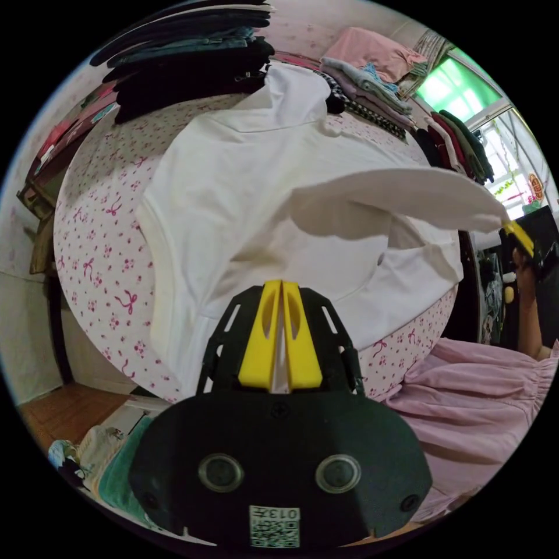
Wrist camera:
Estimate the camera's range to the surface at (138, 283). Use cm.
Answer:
15 cm.
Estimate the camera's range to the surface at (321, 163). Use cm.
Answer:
24 cm.
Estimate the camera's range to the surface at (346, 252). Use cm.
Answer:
21 cm.
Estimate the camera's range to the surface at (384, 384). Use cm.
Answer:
22 cm.
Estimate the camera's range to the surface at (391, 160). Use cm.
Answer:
32 cm.
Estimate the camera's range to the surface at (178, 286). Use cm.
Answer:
16 cm.
